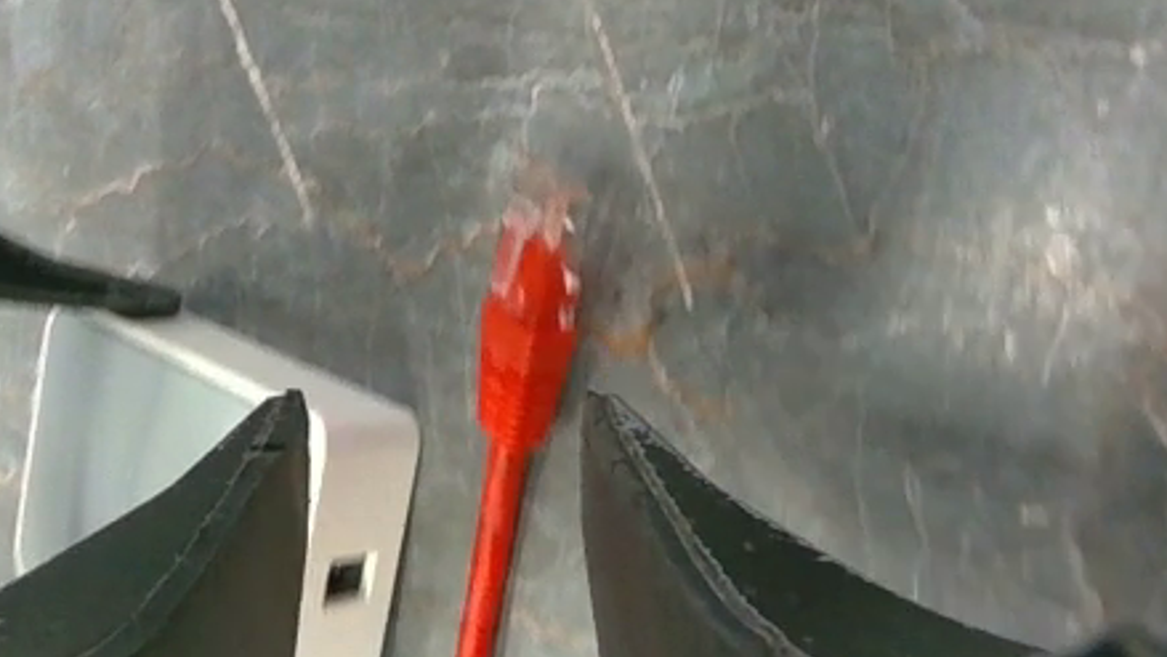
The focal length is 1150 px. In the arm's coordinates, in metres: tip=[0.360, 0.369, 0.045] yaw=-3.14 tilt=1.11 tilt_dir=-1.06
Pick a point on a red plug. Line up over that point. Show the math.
Red plug: at (527, 347)
Spot straight below the gripper: (611, 400)
Offset right in the image ≈ -0.007 m
Offset up in the image ≈ 0.009 m
Image right, in the arm's axes = (cos(yaw), sin(yaw)) = (cos(-3.14), sin(-3.14)) = (-1.000, -0.002)
Image up, in the arm's axes = (-sin(yaw), cos(yaw)) = (0.002, -1.000)
Move = offset right * image right + offset up * image up = -0.007 * (-1.000, -0.002) + 0.009 * (0.002, -1.000) = (0.007, -0.009) m
Target = tip + move = (0.360, 0.369) + (0.007, -0.009) = (0.367, 0.360) m
Distance to move = sqrt(0.007^2 + (-0.009)^2) = 0.011 m
Lined up before the move (within 0.02 m)? 0.011 < 0.02, so yes
